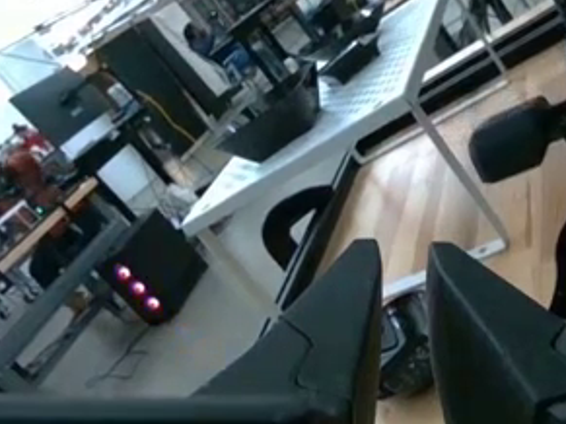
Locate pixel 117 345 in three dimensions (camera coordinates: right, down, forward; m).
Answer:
(-0.923, 0.747, 3.755)

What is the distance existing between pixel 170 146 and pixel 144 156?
197 mm

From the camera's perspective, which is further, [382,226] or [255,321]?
[255,321]

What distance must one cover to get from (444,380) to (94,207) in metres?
3.87

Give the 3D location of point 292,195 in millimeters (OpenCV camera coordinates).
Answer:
(13, -20, 748)

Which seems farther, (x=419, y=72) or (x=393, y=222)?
(x=393, y=222)

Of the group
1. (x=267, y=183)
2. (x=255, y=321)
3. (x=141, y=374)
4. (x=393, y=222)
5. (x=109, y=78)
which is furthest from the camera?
(x=109, y=78)

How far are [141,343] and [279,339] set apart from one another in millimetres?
3795

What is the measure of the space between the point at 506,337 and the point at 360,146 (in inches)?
30.00

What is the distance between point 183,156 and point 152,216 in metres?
1.09

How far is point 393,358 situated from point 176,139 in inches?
173.03

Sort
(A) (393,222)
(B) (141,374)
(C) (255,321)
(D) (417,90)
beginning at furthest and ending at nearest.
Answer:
(B) (141,374) > (C) (255,321) > (A) (393,222) > (D) (417,90)

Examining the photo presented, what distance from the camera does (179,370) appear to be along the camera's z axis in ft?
9.94

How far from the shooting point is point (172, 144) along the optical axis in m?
4.62

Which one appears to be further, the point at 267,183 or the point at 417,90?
the point at 267,183

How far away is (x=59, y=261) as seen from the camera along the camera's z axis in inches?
144.99

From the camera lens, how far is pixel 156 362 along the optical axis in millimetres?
3311

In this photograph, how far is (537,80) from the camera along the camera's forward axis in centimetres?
63.3

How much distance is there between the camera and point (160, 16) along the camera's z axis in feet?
15.57

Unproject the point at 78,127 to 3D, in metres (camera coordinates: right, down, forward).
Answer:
(-1.262, -0.535, 4.060)

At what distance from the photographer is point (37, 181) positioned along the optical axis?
3.73 meters

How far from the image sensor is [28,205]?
12.146 ft

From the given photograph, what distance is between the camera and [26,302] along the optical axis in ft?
11.32
